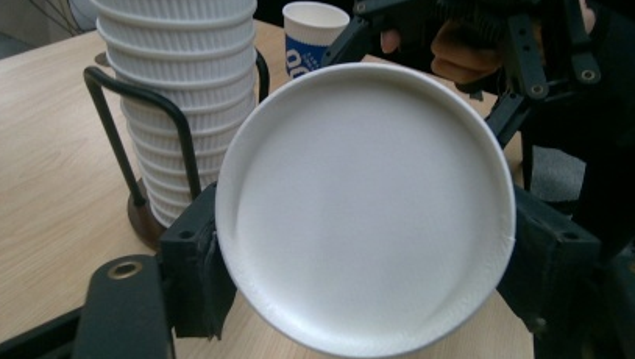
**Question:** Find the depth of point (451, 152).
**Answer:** 7.5 centimetres

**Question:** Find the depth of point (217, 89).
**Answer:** 17.8 centimetres

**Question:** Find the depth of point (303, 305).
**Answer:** 7.7 centimetres

